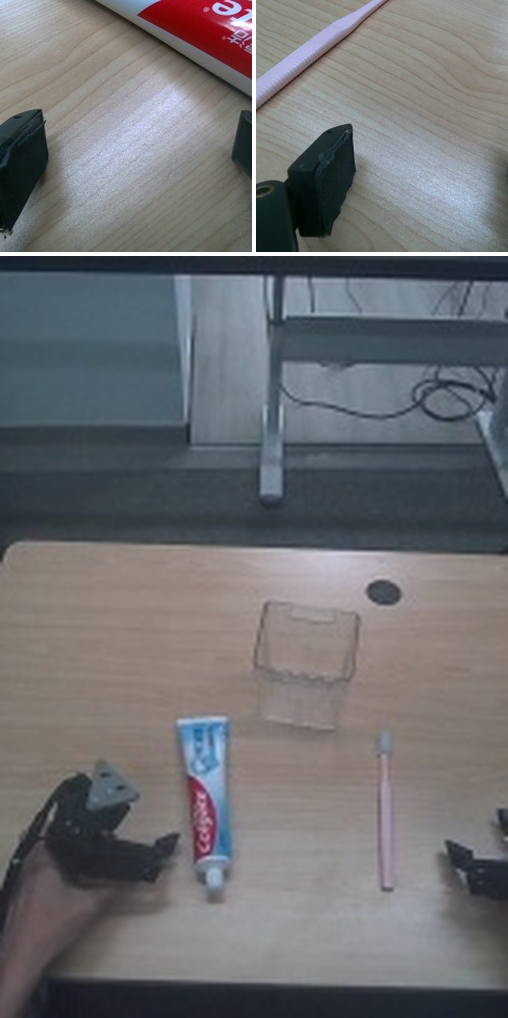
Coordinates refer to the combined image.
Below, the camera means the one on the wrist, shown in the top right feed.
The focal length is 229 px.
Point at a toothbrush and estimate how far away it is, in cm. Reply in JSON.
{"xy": [284, 74], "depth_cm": 12.9}
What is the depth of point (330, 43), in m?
0.14
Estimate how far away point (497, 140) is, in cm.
11.3
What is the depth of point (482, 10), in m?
0.16
